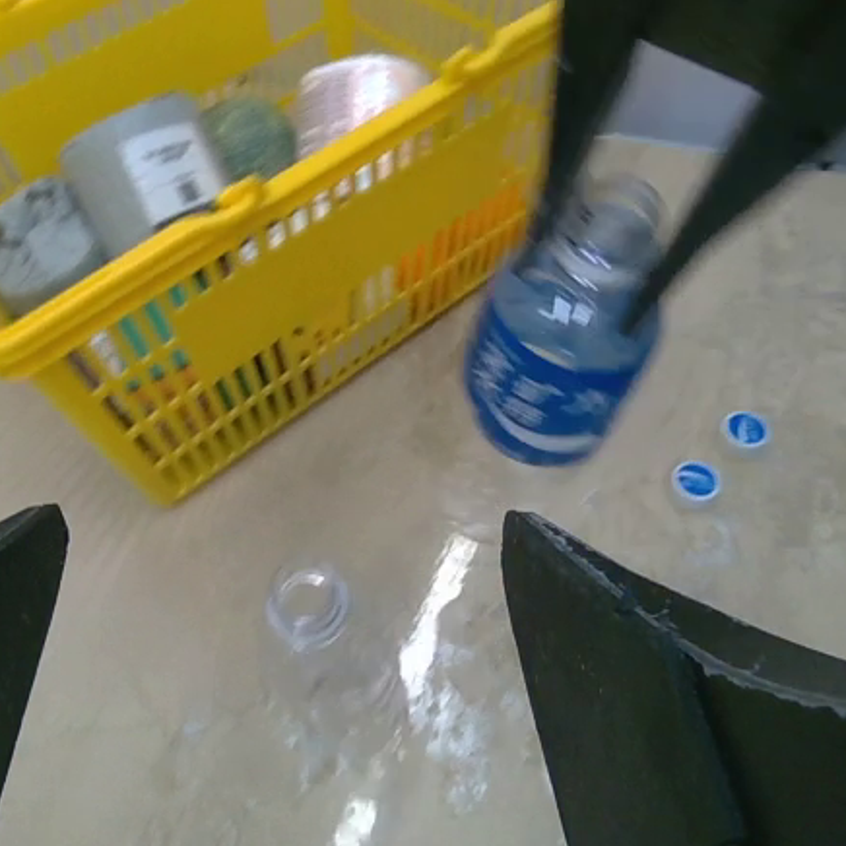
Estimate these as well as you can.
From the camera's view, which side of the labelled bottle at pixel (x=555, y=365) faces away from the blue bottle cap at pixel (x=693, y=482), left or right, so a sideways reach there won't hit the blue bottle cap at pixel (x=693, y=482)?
left

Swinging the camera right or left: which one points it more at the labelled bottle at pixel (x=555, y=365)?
right

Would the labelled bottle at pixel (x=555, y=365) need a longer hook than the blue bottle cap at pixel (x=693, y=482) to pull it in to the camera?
no

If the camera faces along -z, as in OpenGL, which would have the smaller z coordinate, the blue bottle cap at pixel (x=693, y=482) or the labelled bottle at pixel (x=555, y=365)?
the blue bottle cap

